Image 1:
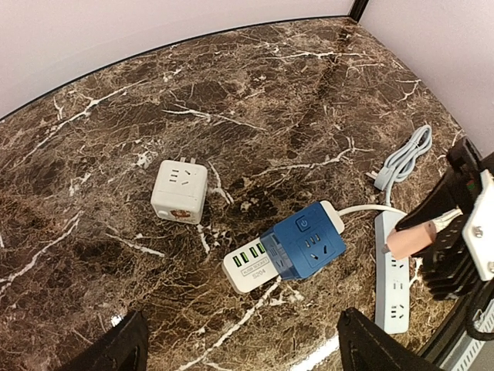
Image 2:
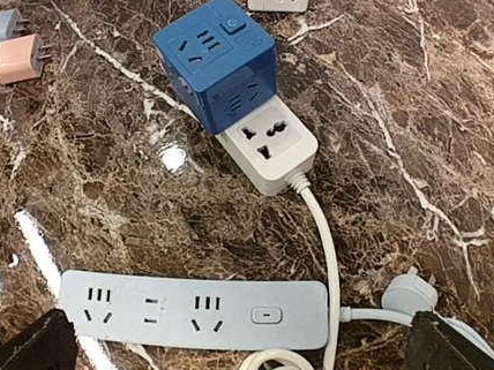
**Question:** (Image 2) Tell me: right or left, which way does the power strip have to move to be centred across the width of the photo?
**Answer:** right

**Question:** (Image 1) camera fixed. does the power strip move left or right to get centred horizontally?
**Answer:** left

